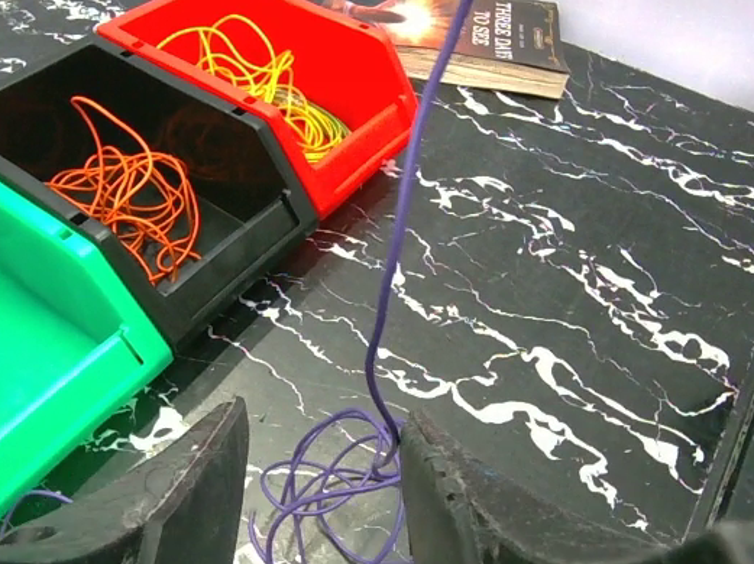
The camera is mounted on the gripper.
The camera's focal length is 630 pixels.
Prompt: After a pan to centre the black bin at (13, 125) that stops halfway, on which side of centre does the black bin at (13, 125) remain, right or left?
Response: left

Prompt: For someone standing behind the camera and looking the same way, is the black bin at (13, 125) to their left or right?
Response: left

